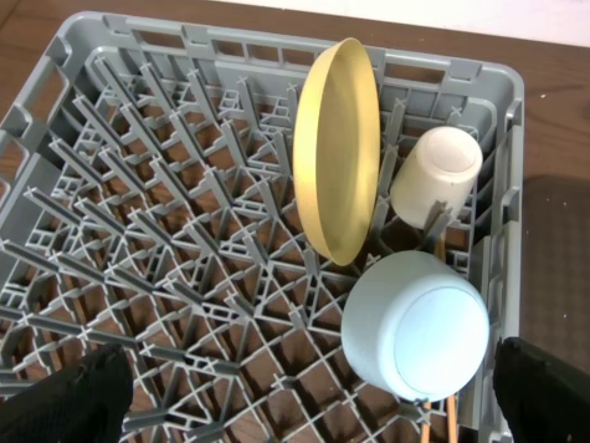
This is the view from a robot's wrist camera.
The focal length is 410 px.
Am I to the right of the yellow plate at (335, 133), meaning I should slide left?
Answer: no
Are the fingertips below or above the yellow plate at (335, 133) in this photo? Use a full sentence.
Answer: In the photo, the fingertips are below the yellow plate at (335, 133).
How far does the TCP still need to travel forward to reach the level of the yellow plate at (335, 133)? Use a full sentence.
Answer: The yellow plate at (335, 133) lies ahead of the gripper tips, along the gripper axis, by 298 millimetres.
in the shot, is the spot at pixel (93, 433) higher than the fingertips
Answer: No.
